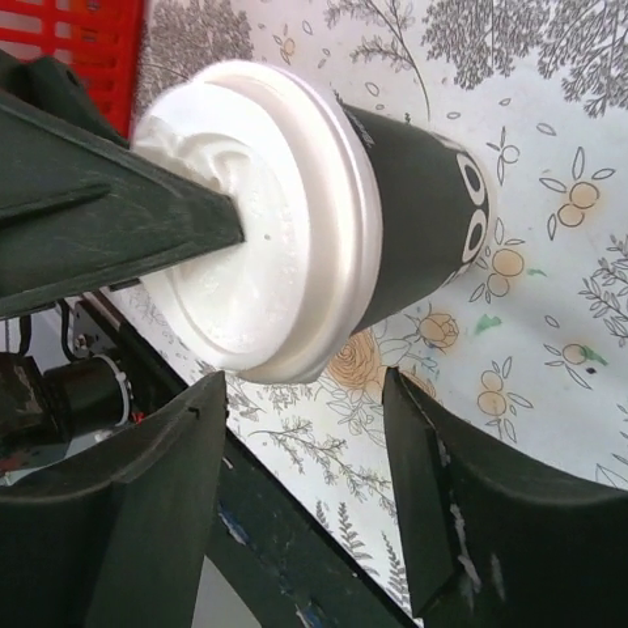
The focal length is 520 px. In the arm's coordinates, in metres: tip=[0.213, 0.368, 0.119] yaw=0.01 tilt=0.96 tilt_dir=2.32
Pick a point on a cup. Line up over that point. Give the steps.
Cup: pixel (365, 209)
Where the gripper would land: (471, 327)
Offset right in the image ≈ 0.023 m, ignoring height (the point only appears left of the landing spot because of the viewpoint)
Offset up in the image ≈ 0.050 m
Image right, in the arm's axes = (cos(yaw), sin(yaw)) = (cos(0.01), sin(0.01)) = (1.000, 0.010)
Image up, in the arm's axes = (-sin(yaw), cos(yaw)) = (-0.010, 1.000)
Move = offset right × image right + offset up × image up = 0.023 × (1.000, 0.010) + 0.050 × (-0.010, 1.000) = (0.022, 0.050) m
New position = tip + move = (0.213, 0.368) + (0.022, 0.050) = (0.235, 0.418) m
Length of the move = √(0.022² + 0.050²) = 0.055 m
Lined up before moving (within 0.02 m)? 0.055 ≥ 0.02, so no
